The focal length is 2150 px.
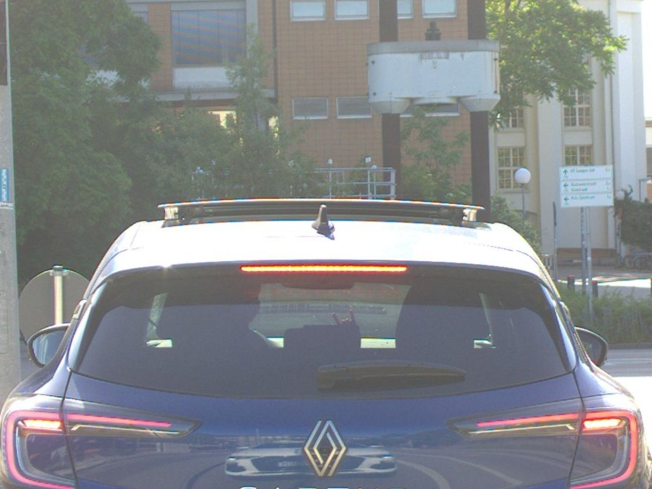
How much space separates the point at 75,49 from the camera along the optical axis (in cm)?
5392

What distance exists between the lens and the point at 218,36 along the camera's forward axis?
7983 centimetres

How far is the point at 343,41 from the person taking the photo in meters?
79.6

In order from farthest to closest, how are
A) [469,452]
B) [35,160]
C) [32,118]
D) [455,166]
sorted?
[455,166]
[35,160]
[32,118]
[469,452]

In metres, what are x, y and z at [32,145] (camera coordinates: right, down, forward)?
(-7.17, -2.42, 52.93)

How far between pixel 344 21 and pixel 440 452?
75.2m

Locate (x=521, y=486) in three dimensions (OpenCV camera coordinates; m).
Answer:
(0.44, 0.55, 4.87)

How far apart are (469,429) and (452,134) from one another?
6231cm

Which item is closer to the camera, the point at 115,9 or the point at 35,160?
the point at 115,9

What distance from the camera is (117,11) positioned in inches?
2165

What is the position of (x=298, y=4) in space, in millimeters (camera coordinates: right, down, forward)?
(-1025, -8812, 79596)

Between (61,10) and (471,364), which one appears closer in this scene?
(471,364)

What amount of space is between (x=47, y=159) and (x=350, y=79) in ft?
82.5

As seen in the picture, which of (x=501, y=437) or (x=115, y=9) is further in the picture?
(x=115, y=9)

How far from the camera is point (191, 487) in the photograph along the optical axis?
4.85 meters

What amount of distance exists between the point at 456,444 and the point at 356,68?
74.9 m

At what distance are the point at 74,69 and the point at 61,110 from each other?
5.73 ft

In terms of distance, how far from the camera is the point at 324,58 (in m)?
79.6

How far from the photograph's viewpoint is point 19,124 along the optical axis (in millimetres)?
52579

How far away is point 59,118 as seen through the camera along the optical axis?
173 feet

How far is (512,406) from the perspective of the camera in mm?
4955

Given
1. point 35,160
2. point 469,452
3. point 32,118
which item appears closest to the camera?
point 469,452

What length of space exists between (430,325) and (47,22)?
50.5m
